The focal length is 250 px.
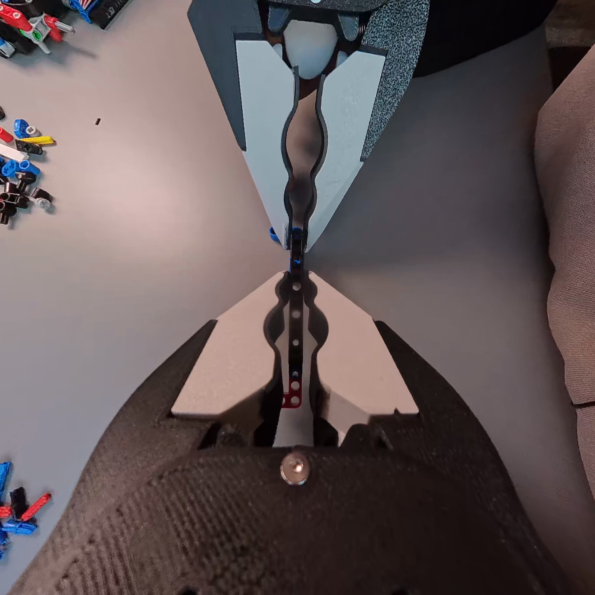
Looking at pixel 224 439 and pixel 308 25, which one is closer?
pixel 224 439

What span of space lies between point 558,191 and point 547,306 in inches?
2.90

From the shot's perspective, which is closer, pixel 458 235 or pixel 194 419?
pixel 194 419

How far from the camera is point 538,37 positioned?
0.711ft

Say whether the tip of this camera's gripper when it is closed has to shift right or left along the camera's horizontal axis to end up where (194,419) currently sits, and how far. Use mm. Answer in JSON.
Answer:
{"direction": "left", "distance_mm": 26}

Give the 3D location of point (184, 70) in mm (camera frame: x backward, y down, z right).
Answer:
(-212, -192, -96)

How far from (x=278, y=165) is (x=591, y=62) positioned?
0.20 m

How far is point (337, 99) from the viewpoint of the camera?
116mm

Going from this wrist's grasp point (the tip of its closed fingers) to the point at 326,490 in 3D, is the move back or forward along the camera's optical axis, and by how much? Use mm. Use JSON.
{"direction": "back", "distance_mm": 106}

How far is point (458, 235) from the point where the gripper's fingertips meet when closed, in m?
0.13

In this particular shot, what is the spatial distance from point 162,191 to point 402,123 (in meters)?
0.20

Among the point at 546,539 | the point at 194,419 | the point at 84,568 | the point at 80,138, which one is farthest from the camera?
the point at 80,138

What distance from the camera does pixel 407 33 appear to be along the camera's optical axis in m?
0.10

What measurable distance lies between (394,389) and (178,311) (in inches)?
5.96

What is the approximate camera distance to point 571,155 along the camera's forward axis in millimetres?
150

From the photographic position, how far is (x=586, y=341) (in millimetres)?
137

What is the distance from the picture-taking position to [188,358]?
7.9 centimetres

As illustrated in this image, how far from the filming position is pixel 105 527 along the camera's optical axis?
0.04 m

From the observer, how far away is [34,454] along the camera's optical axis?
155 millimetres

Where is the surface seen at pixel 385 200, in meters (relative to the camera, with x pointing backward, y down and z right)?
(-0.189, -0.073, 0.066)

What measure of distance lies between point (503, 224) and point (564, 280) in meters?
0.06

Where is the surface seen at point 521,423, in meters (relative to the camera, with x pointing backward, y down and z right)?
(-0.159, 0.080, 0.142)

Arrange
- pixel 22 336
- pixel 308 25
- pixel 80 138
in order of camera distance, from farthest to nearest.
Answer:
pixel 80 138
pixel 22 336
pixel 308 25

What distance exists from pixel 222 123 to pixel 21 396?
240 mm

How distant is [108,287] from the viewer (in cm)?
17.6

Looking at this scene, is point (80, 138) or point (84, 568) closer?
point (84, 568)

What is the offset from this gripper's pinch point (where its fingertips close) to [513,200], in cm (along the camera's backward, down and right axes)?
(-3.6, -5.9, 16.3)
